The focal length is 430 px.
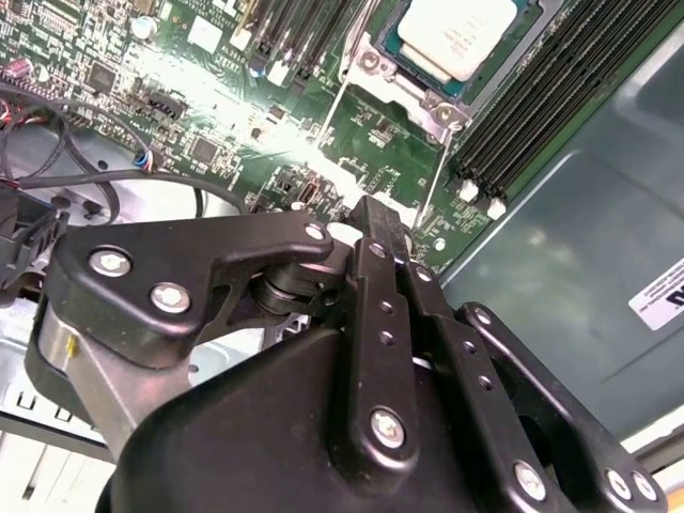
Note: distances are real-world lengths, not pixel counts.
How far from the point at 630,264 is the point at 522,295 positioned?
0.052m

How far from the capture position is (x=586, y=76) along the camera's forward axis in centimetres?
20.8

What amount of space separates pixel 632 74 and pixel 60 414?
1.123ft

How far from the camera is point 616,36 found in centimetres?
19.9

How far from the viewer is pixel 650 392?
133 millimetres

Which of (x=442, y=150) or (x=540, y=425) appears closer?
(x=540, y=425)

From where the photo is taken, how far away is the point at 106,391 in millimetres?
65

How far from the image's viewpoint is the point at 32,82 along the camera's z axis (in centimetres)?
20.9

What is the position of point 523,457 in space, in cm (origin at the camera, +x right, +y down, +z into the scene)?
(3.0, 3.3, 6.9)

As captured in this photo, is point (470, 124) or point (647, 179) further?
point (470, 124)

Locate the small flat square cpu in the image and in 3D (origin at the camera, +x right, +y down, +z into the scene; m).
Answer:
(459, 31), at (0.054, -0.102, 0.192)

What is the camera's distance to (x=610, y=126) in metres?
0.209

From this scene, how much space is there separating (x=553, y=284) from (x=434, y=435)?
0.146m

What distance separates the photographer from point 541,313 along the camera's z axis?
19.3 centimetres

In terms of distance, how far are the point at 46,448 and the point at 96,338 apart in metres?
0.474

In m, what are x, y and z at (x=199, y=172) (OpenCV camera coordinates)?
(-0.079, -0.046, 0.237)

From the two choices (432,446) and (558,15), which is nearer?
(432,446)

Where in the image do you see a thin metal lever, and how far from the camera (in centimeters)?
[339,100], 21.6 centimeters

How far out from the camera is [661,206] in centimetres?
16.5
